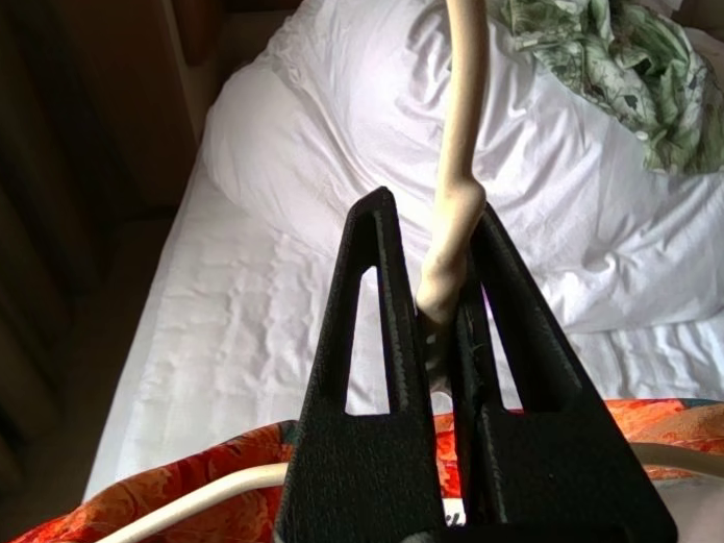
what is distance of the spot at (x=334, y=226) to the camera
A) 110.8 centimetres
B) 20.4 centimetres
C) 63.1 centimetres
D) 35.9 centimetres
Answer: A)
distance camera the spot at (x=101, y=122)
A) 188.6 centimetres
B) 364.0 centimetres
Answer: A)
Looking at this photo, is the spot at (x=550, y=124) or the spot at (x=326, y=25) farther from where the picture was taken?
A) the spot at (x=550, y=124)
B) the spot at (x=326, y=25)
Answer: B)
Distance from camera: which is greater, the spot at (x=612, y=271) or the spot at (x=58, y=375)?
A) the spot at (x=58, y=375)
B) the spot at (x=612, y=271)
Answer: A)
